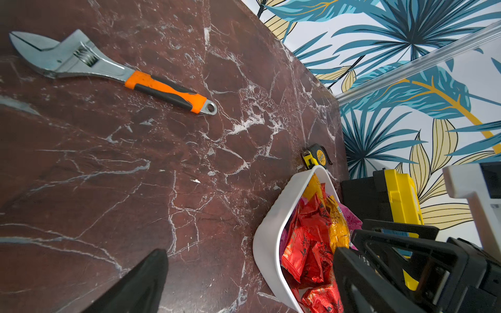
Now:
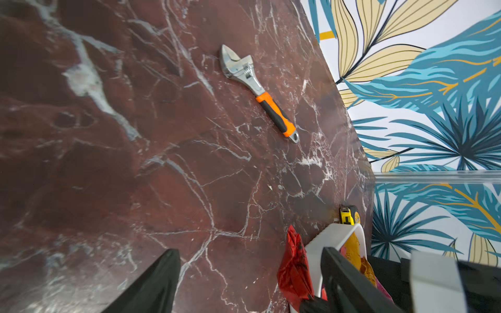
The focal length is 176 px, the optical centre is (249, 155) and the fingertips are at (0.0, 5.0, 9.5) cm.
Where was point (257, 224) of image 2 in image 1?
[192, 228]
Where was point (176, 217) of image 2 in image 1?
[48, 295]
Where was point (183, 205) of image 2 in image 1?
[54, 276]
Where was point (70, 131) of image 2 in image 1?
out of view
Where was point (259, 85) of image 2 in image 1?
[120, 67]
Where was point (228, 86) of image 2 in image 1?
[65, 89]
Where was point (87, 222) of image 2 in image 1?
out of view
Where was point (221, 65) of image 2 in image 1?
[30, 65]
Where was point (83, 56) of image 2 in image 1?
out of view
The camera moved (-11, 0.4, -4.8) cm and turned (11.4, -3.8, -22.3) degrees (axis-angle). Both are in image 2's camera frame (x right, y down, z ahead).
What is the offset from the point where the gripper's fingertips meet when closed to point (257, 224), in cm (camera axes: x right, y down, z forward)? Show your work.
Match in image 1: (192, 228)
Lens distortion: small
Corrected for the turn = (192, 228) rotated by (-11.4, 3.8, 22.3) degrees = (168, 242)
Disparity in x = 168 - 257 = -89 px
Pixels from centre = 168 - 249 = -81 px
Depth = (focal length * move right - pixels from centre * move ahead) / disparity = (176 * (-11) - (-81) * (-4.8)) / (-89) = (-1936 - 388.8) / (-89) = -2324.8 / (-89) = 26.1 cm
Right of the camera ≈ 1.2 cm
Down from the camera ≈ 9.5 cm
From the fingertips = (right, down, depth) - fingertips = (1.2, 9.5, 26.1) - (0.0, 5.0, 9.5) = (1.2, 4.5, 16.6) cm
Would closing now pinch that exact spot? no
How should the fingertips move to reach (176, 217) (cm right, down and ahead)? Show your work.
Match in image 1: (48, 295)
Lens distortion: small
Corrected for the turn = (48, 295) rotated by (-11.4, 3.8, 22.3) degrees = (3, 248)
Disparity in x = 3 - 176 = -173 px
Pixels from centre = 3 - 249 = -246 px
Depth = (focal length * move right - pixels from centre * move ahead) / disparity = (176 * (-11) - (-246) * (-4.8)) / (-173) = (-1936 - 1180.8) / (-173) = -3116.8 / (-173) = 18.0 cm
Right of the camera ≈ -7.5 cm
Down from the camera ≈ 5.9 cm
From the fingertips = (right, down, depth) - fingertips = (-7.5, 5.9, 18.0) - (0.0, 5.0, 9.5) = (-7.5, 0.9, 8.5) cm
Would closing now pinch that exact spot? no
